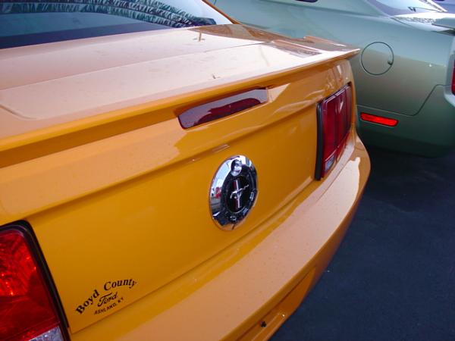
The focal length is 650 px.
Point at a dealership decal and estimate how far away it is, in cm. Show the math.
Location: (106, 296)
Edge pixels: (78, 312), (134, 280)
Size in pixels = √((134 - 78)² + (312 - 280)²) = 64 px
True size ≈ 11.1 cm
Distance = focal length · true size / size in pixels = 650 · 11.1 / 64 = 112.7 cm
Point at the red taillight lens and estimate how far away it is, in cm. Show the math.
Location: (333, 128)
Edge pixels: (320, 178), (344, 86)
Size in pixels = √((344 - 320)² + (178 - 86)²) = 95 px
True size ≈ 23.9 cm
Distance = focal length · true size / size in pixels = 650 · 23.9 / 95 = 163.5 cm
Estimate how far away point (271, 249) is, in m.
1.391
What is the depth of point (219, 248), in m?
1.300
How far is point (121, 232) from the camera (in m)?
1.103
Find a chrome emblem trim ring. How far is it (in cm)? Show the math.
Location: (233, 192)
Edge pixels: (224, 229), (242, 155)
Size in pixels = √((242 - 224)² + (229 - 155)²) = 76 px
True size ≈ 15.1 cm
Distance = focal length · true size / size in pixels = 650 · 15.1 / 76 = 129.1 cm
